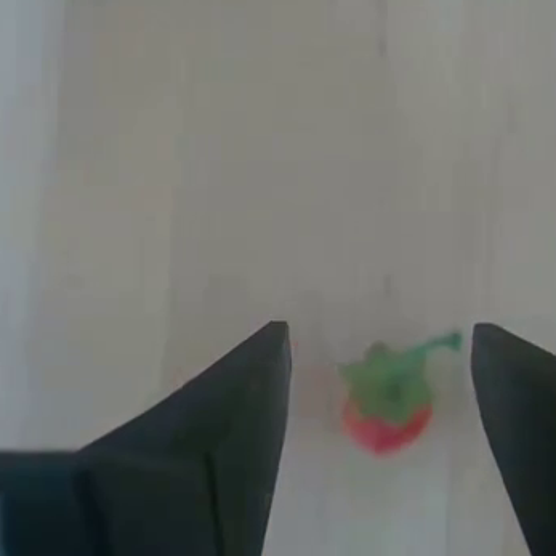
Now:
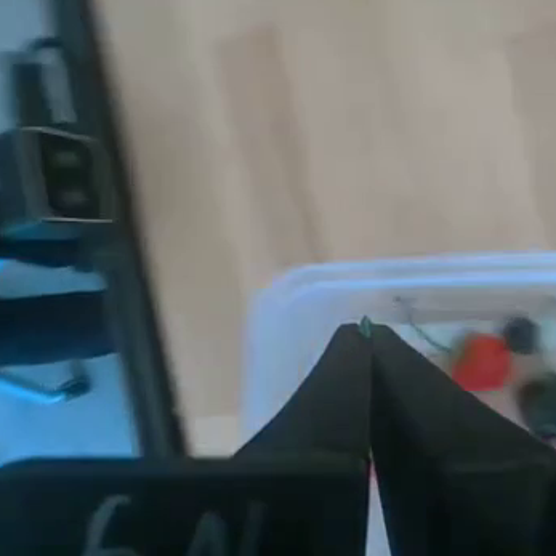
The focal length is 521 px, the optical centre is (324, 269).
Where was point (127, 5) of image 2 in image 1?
out of view
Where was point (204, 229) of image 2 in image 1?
out of view
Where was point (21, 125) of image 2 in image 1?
out of view
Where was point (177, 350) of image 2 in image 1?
out of view
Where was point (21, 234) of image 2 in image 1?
out of view
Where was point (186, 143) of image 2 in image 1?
out of view
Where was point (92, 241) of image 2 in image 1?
out of view
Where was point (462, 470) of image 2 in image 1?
on the gripper
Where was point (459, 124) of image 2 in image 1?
out of view
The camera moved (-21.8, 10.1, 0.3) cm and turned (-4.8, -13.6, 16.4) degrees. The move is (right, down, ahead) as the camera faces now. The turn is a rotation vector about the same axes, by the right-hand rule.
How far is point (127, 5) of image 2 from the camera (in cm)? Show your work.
Match in image 1: out of view, so can't triangulate
Depth ≈ 26.7 cm
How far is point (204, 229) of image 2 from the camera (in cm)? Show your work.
Match in image 1: out of view, so can't triangulate
Depth ≈ 25.9 cm
